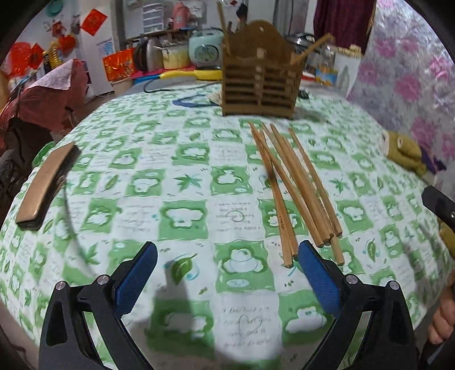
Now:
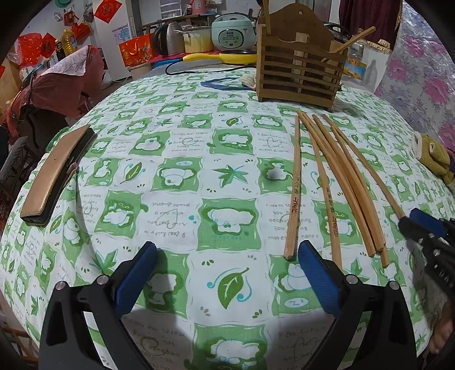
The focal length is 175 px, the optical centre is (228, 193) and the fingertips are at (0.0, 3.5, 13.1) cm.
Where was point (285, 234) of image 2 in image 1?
[229, 227]
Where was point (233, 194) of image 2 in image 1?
[188, 197]
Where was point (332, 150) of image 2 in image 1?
[282, 155]
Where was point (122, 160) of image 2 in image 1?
[103, 173]
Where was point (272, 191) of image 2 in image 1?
[221, 193]
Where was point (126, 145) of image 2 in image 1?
[106, 160]
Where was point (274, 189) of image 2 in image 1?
[223, 191]
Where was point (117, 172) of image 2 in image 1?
[99, 183]
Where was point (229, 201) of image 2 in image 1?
[184, 203]
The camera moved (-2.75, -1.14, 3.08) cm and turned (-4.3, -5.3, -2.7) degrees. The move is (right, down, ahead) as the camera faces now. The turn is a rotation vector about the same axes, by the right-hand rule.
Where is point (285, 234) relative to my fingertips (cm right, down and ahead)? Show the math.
In image 1: (229, 227)
Lens distortion: too large to triangulate
Estimated depth ≈ 11.9 cm
Right of the camera ≈ 4.1 cm
Down from the camera ≈ 3.0 cm
Offset = (right, down, depth) − fingertips = (4.1, 3.0, 11.9) − (0.0, 3.5, 13.1) = (4.1, -0.5, -1.2) cm
Between the fingers? maybe
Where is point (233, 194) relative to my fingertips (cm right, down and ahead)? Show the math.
In image 1: (188, 197)
Lens distortion: small
Without the rotation = (188, 197) rotated by (4.3, 5.3, 2.7) degrees = (205, 182)
Disparity in x = 205 − 233 = -28 px
Pixels from centre = 205 − 228 = -23 px
Depth = (focal length × move right − pixels from centre × move ahead) ÷ disparity = (175 × (-2.75) − (-23) × 3.08) ÷ (-28) = (-481.25 − (-70.84)) ÷ (-28) = -410.41 ÷ (-28) = 14.7 cm
Right of the camera = (x − centre x) × depth ÷ focal length = (233 − 228) × 14.7 ÷ 175 = 0.4 cm
Down from the camera = (y − centre y) × depth ÷ focal length = (194 − 193) × 14.7 ÷ 175 = 0.1 cm
Offset = (right, down, depth) − fingertips = (0.4, 0.1, 14.7) − (0.0, 3.5, 13.1) = (0.4, -3.4, 1.6) cm
Between the fingers? no
